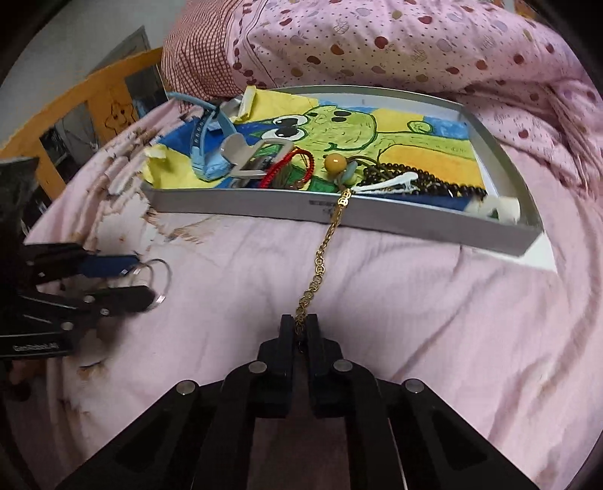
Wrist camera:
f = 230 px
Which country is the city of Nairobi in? Nairobi is in Kenya.
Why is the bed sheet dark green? The bed sheet isn't dark green; it's light pink.
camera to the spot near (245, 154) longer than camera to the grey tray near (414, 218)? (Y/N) Y
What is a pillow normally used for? Resting the head on
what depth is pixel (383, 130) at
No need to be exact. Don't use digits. Two hundred twenty-eight millimetres
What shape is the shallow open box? The box is rectangular.
